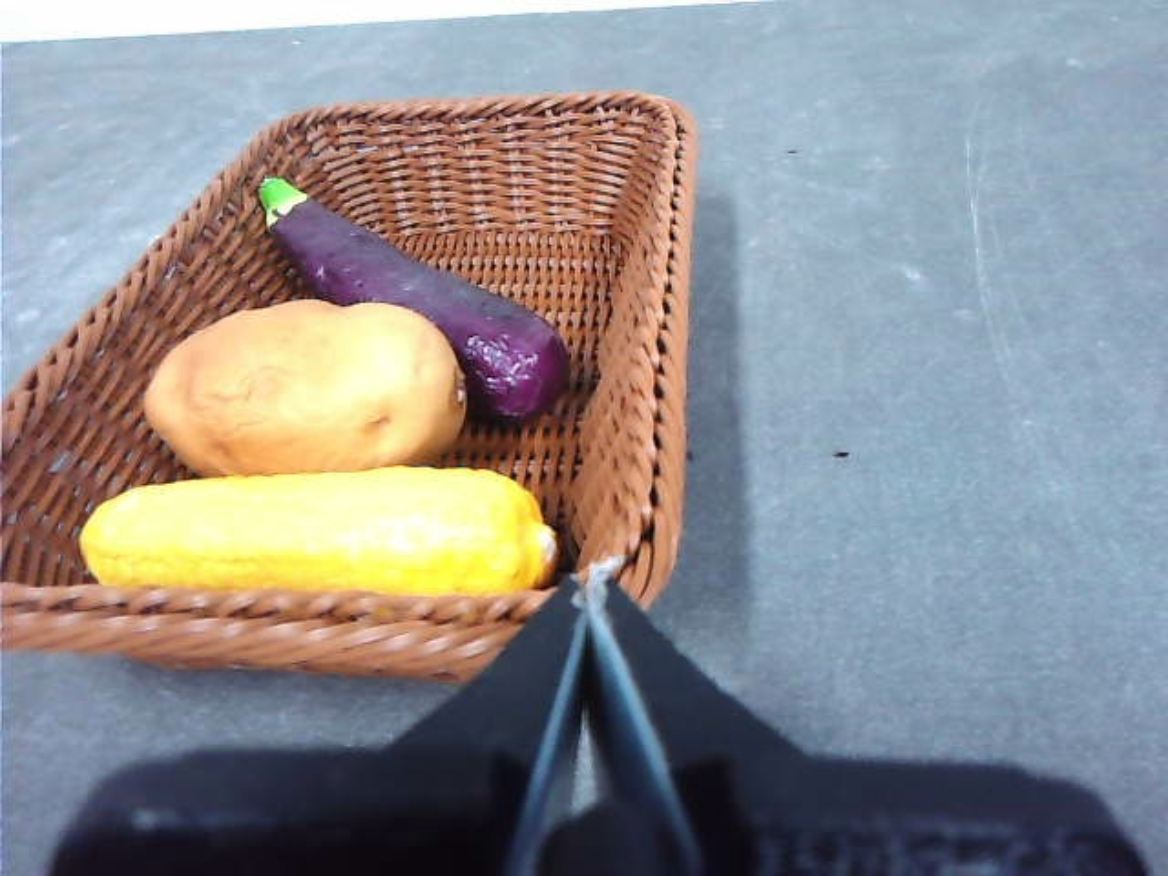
Q: Left or right: which way does the brown wicker basket located at [553, 199] travel to reach the potato in this shot?
A: left
Q: In the image, should the yellow corn cob move up or down to reach the potato?
A: up
Q: camera fixed. does the yellow corn cob move left or right to get centred horizontally?
A: right
Q: So to get the brown wicker basket located at [553, 199] to the yellow corn cob, are we moving it closer to the camera or farther from the camera?
A: closer
